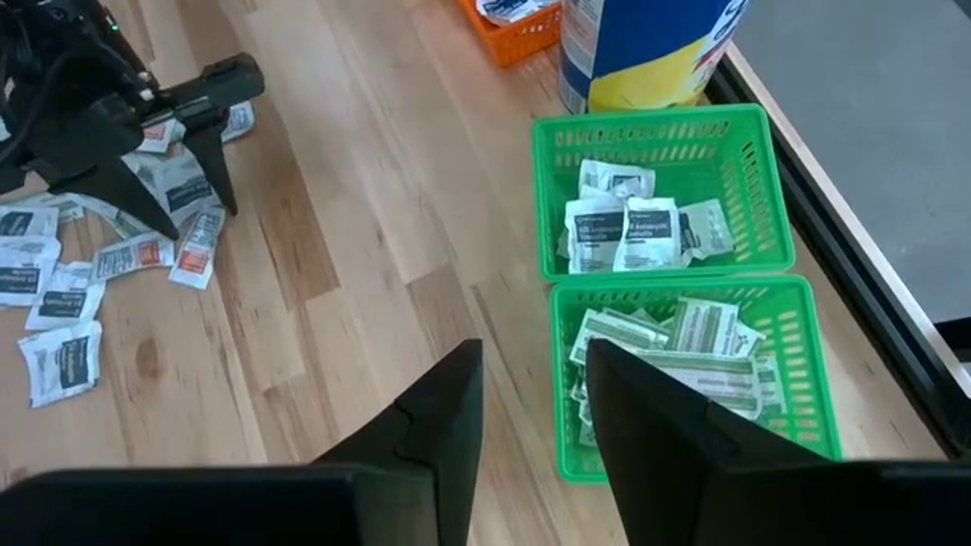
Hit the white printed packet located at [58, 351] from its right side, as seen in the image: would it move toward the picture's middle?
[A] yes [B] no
[B]
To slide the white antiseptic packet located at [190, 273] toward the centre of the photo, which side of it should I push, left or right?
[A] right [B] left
[B]
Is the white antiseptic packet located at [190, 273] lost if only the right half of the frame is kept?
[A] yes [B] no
[A]
